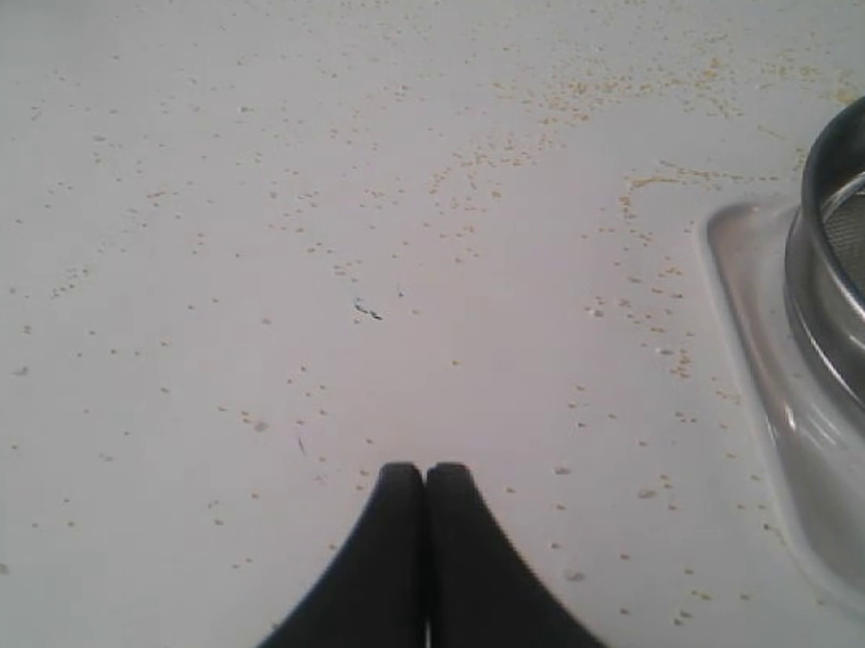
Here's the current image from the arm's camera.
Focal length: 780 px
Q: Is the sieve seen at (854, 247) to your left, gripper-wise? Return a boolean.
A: False
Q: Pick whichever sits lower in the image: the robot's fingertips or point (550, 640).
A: In the image, point (550, 640) appears lower than the robot's fingertips.
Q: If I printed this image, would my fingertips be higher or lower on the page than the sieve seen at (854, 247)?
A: The fingertips are lower in the image.
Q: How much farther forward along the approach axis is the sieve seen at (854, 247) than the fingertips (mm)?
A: Roughly 216 millimeters ahead of the tips.
